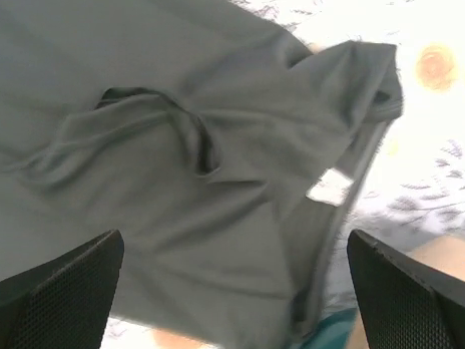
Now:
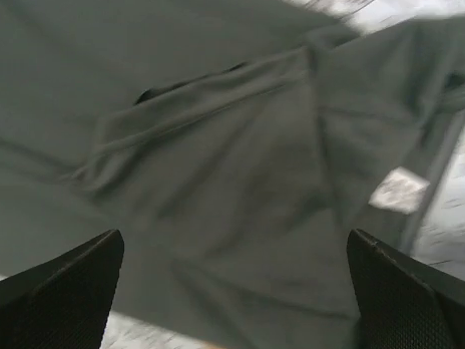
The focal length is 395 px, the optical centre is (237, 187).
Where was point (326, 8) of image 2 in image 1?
[274, 17]
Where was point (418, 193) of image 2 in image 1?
[346, 188]
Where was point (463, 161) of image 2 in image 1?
[380, 160]
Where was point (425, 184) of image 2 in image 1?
[351, 181]
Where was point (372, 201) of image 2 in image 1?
[308, 195]
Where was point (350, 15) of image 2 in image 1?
[294, 26]
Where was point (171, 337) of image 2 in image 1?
[120, 321]
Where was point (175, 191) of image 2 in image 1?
[128, 185]
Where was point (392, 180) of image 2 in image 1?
[325, 177]
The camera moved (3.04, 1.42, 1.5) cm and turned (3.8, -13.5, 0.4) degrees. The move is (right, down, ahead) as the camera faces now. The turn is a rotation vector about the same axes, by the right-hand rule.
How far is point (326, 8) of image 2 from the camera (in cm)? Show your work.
Match in image 1: (274, 17)
Lens distortion: small
With the camera's turn undone = (274, 17) rotated by (-3.8, 13.5, -0.4) degrees = (368, 39)
Shift in x = 368 - 326 = 42 px
Pixels from centre = 368 - 237 = 131 px
Depth = (focal length × move right - pixels from centre × move ahead) / shift = (395 × 3.04 - 131 × 1.5) / 42 = (1200.8 - 196.5) / 42 = 1004.3 / 42 = 23.9 cm
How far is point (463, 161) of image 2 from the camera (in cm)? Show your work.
Match in image 1: (380, 160)
Lens distortion: small
With the camera's turn undone = (380, 160) rotated by (-3.8, 13.5, -0.4) degrees = (497, 183)
Shift in x = 497 - 463 = 34 px
Pixels from centre = 497 - 237 = 260 px
Depth = (focal length × move right - pixels from centre × move ahead) / shift = (395 × 3.04 - 260 × 1.5) / 34 = (1200.8 - 390) / 34 = 810.8 / 34 = 23.8 cm
